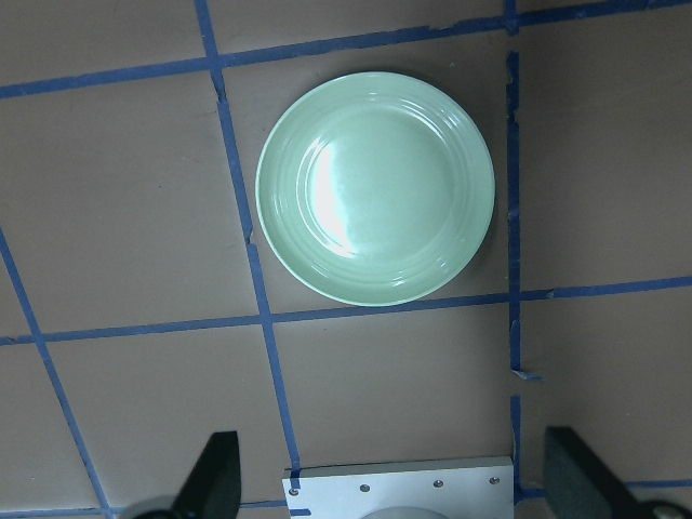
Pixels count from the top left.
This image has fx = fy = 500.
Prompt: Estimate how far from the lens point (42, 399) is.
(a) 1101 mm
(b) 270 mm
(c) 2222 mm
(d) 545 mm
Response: (d) 545 mm

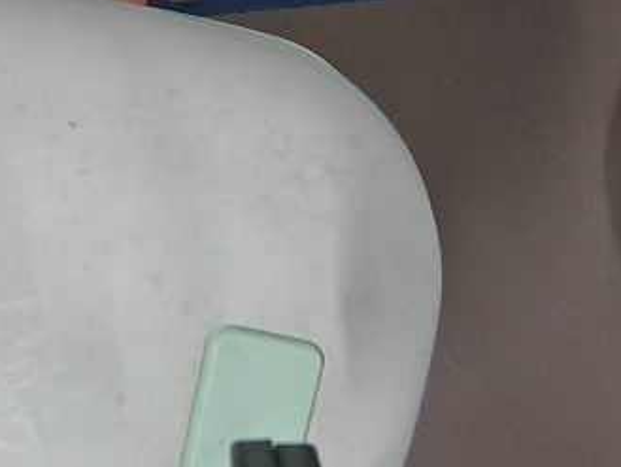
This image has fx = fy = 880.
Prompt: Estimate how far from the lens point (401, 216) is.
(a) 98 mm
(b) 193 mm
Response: (b) 193 mm

